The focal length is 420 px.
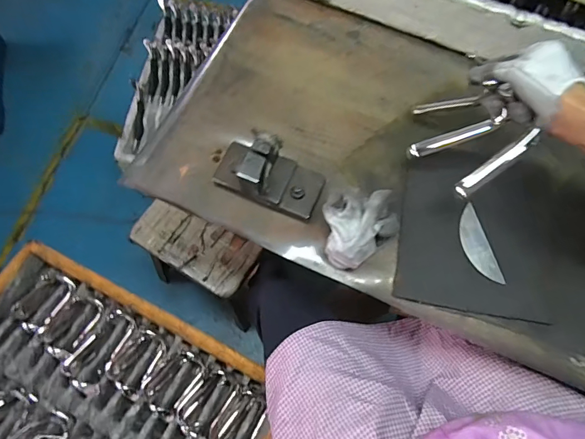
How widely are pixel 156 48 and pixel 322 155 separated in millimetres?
995

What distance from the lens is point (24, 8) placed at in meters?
1.973

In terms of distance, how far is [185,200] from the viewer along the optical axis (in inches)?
21.34

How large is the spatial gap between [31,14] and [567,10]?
225.1 cm

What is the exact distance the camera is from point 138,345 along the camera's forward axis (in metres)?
0.740

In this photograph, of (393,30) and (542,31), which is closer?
(542,31)

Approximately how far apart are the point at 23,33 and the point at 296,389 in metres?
2.239

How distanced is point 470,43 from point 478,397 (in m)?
0.493

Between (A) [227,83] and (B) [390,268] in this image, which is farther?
(A) [227,83]

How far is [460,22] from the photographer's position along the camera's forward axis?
589 millimetres

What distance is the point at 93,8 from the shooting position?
1.962 meters

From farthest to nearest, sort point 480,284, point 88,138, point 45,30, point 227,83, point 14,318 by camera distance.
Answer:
point 45,30
point 88,138
point 14,318
point 227,83
point 480,284

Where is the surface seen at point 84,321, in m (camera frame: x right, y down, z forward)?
(-0.367, 0.179, 0.738)

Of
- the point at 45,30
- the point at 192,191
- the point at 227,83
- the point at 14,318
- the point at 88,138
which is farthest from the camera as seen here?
the point at 45,30

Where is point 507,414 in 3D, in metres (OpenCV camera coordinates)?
(0.226, 0.205, 0.438)

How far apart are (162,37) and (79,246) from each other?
2.360ft

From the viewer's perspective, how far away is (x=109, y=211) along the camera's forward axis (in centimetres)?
135.8

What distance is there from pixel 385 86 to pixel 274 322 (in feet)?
1.305

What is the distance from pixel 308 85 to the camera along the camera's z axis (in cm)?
60.9

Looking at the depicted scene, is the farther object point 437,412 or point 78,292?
point 78,292

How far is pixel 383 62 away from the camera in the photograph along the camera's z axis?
62.2 centimetres

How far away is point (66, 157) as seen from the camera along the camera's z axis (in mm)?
1489

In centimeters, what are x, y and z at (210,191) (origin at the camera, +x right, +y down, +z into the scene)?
(-10.7, -3.7, 54.8)
